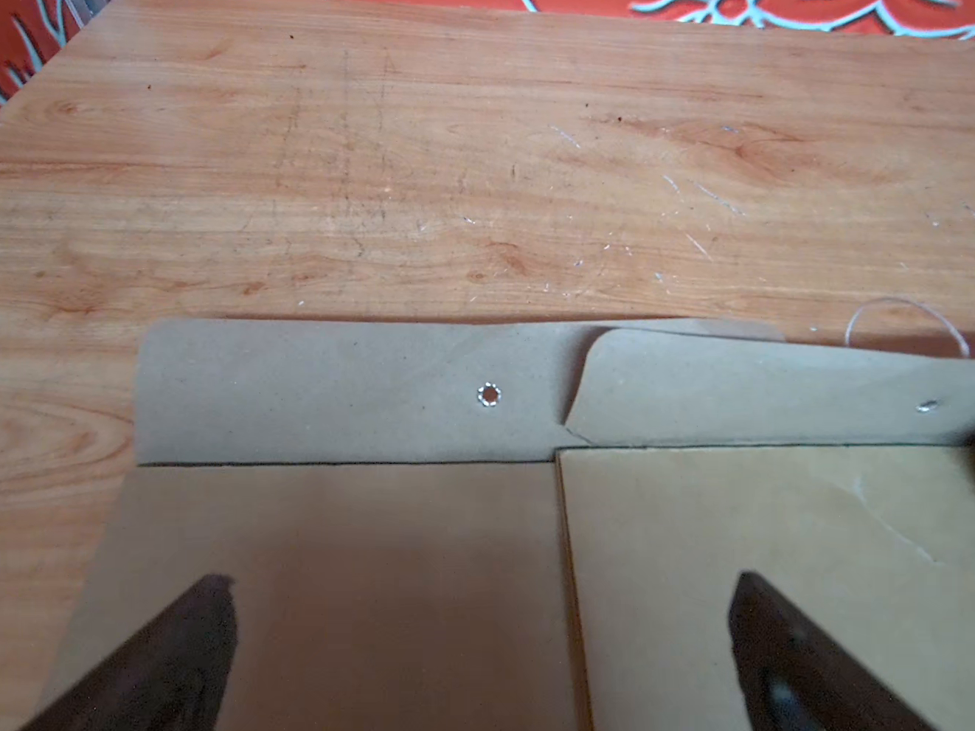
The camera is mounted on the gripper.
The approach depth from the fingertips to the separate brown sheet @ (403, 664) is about 1.9 centimeters.
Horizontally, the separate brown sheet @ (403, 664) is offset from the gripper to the left.
